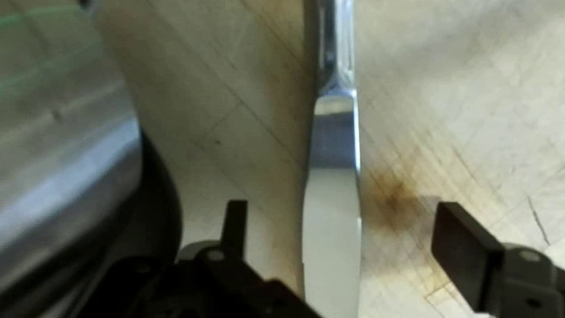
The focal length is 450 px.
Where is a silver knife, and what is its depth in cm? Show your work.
Position in the image: (330, 207)
Edge pixels: (311, 137), (358, 137)
Size in pixels = 358 - 311 = 47 px
Real size: about 1.6 cm
Distance = focal length * real size / size in pixels = 450 * 1.6 / 47 = 15.3 cm
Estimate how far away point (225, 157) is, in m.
0.163
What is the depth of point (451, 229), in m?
0.149
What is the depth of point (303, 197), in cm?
16.7
